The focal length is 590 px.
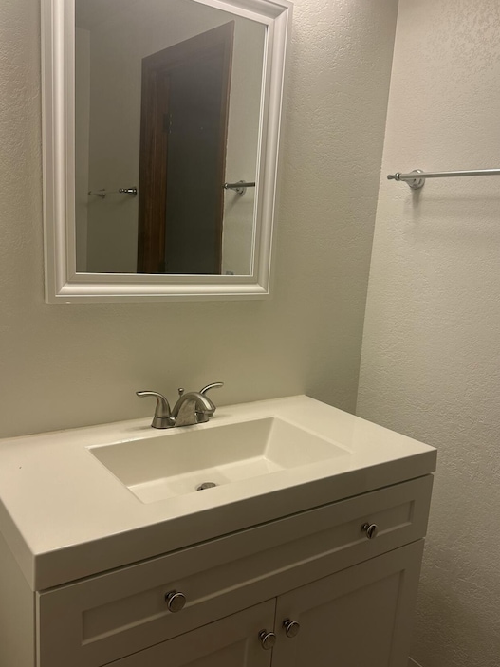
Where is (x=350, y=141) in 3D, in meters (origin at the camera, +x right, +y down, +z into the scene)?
(0.29, -0.55, 1.73)

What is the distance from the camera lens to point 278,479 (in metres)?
1.15

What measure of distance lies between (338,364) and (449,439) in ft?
1.30

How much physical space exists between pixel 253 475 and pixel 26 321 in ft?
2.12

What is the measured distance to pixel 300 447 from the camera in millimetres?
1477

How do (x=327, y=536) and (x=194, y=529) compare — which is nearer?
(x=194, y=529)

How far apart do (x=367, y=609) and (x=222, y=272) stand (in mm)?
880

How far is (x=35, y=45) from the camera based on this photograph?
1192mm

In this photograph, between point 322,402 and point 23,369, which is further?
point 322,402

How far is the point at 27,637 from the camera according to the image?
0.93 m

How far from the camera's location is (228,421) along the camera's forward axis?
1498 millimetres

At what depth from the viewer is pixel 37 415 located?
4.33ft

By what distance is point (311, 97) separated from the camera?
1614mm

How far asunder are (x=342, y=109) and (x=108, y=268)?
2.74 feet

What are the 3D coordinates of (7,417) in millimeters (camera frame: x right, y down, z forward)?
(-527, 184, 1283)

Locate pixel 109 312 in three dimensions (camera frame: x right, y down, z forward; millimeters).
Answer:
(-326, -48, 1378)

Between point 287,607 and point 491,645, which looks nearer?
point 287,607

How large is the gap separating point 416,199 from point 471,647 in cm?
128

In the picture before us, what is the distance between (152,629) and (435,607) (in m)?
1.08

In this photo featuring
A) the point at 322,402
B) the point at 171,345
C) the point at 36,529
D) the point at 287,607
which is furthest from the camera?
the point at 322,402

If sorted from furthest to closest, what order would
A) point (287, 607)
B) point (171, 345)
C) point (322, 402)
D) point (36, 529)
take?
point (322, 402) > point (171, 345) > point (287, 607) > point (36, 529)

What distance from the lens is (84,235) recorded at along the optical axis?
1301 mm

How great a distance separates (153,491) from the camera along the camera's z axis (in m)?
1.33
